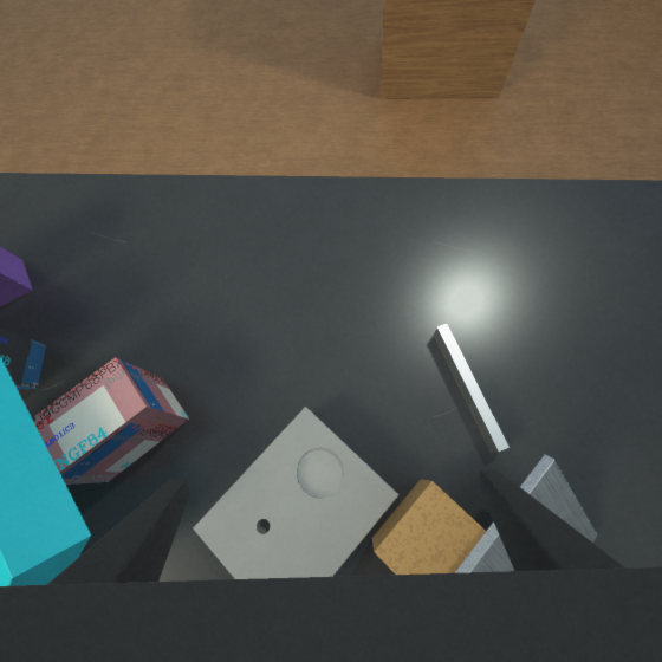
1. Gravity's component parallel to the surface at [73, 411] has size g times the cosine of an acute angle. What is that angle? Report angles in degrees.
90
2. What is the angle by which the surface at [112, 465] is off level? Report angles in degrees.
90
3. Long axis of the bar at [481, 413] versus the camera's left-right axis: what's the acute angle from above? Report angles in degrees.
70
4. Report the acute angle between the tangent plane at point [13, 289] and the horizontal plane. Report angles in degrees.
90
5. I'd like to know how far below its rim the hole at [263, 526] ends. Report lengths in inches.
0.5
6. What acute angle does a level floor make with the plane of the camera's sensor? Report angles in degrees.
20
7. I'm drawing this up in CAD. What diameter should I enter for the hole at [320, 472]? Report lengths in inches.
1.3
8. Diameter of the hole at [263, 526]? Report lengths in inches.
0.4
